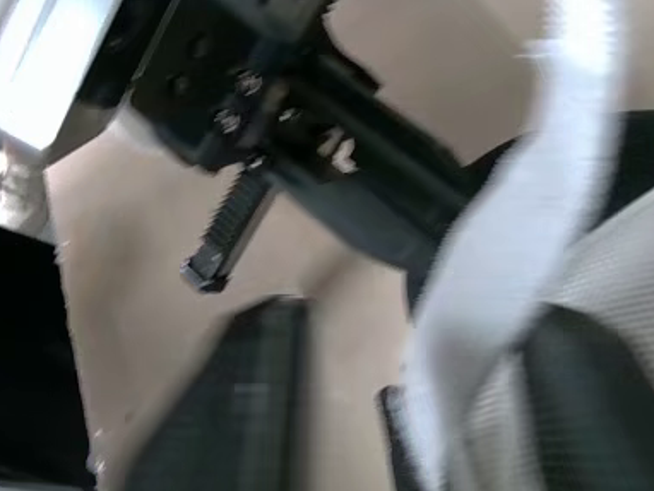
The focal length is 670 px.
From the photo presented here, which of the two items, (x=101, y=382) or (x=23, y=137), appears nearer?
(x=23, y=137)

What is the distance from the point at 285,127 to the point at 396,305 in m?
0.074

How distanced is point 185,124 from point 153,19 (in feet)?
0.076

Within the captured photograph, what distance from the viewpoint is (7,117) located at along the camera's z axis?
111 millimetres

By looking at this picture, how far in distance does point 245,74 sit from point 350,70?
0.042 m

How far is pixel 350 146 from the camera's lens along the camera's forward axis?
15.4cm

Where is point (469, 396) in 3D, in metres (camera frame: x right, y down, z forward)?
(0.019, 0.020, 0.088)

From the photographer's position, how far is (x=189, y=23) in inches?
5.59

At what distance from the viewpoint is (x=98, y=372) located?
28.3 cm

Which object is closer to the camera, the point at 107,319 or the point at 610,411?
the point at 610,411

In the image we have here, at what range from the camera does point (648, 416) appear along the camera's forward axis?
0.214 ft

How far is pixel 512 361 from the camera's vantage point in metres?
0.079

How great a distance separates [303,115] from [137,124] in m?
0.039

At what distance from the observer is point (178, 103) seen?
0.148 m

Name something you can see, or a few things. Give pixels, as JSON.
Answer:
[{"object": "white woven strap", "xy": [558, 163]}]

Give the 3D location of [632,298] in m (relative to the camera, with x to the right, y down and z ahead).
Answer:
(0.045, 0.008, 0.096)

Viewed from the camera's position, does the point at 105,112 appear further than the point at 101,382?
No

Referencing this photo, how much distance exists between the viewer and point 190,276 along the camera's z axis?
0.192 meters
